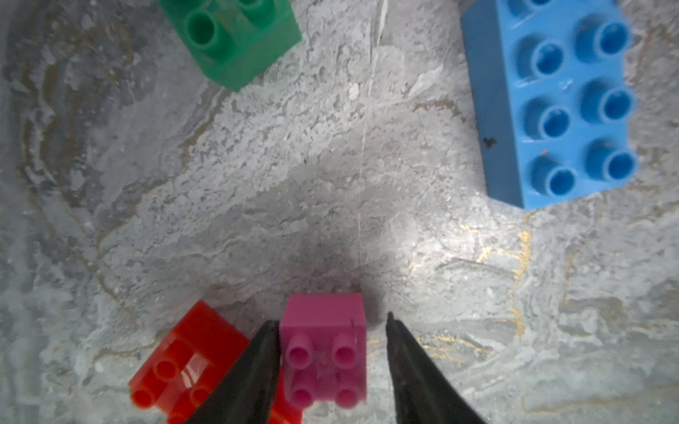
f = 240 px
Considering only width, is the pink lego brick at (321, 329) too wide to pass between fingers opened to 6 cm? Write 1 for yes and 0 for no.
0
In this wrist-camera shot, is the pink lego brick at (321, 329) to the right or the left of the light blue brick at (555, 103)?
left
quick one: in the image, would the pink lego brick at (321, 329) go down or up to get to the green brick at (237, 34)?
up
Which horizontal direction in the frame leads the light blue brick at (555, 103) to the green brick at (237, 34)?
left
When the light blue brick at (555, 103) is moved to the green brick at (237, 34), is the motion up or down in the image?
up
